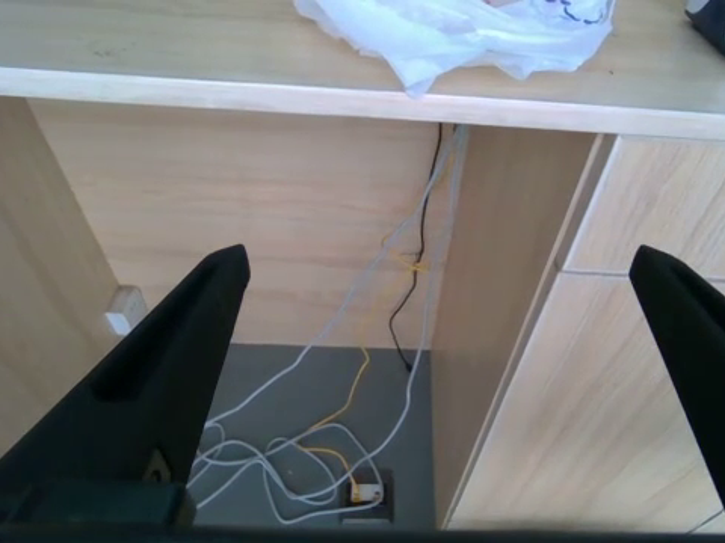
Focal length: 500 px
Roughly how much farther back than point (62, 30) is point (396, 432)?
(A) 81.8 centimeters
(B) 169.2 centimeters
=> A
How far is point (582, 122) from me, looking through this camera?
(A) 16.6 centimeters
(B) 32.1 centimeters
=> B
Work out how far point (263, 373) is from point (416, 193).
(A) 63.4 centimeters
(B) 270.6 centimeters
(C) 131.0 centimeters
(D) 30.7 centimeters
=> A
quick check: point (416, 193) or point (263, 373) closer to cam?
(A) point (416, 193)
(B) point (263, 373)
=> A
